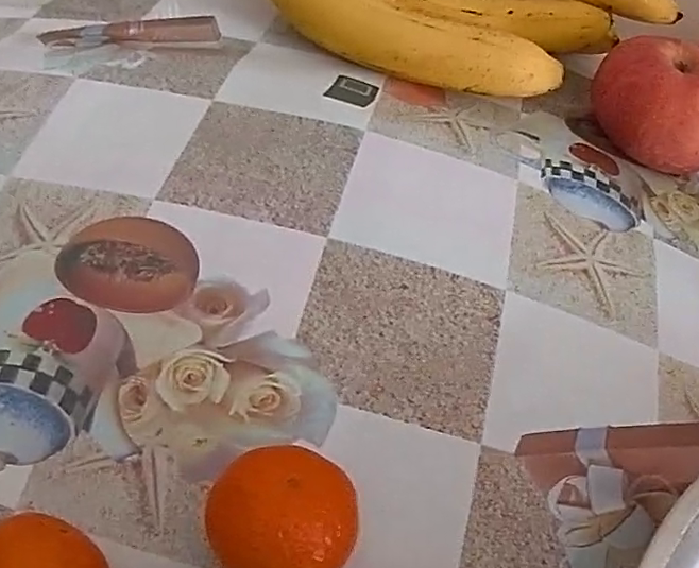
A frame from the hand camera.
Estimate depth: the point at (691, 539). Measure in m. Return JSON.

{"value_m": 0.168}

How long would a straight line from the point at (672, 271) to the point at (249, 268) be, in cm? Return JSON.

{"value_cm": 17.8}

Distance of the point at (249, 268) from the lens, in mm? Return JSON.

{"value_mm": 228}

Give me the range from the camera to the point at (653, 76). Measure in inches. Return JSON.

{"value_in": 10.7}

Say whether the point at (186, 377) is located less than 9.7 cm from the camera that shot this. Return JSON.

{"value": false}

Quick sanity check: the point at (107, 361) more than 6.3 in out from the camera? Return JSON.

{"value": true}

